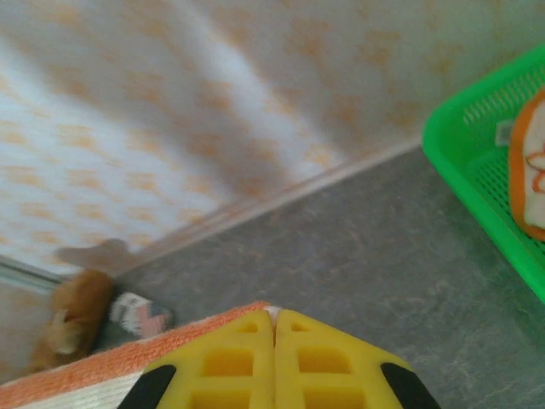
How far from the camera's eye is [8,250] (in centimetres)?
71.0

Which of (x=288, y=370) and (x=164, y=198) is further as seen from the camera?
(x=164, y=198)

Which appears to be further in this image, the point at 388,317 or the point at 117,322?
the point at 117,322

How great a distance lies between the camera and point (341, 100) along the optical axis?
48.4 centimetres

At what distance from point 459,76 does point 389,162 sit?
0.152 m

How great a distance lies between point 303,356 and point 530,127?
466 millimetres

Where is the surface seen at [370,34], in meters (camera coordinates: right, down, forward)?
(0.118, -0.208, 0.411)

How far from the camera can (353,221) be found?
504mm

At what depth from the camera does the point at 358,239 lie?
0.485 meters

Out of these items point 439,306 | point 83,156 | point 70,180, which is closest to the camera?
point 439,306

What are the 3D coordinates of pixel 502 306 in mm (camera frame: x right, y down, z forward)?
(244, 113, 355)

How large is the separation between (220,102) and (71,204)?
14.16 inches

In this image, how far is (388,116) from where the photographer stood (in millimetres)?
512

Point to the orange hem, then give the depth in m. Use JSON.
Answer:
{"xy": [127, 358], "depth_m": 0.104}

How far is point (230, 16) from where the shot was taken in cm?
38.1

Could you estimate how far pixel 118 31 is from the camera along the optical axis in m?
0.382

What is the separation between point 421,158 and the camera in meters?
0.496

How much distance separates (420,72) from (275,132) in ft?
0.727
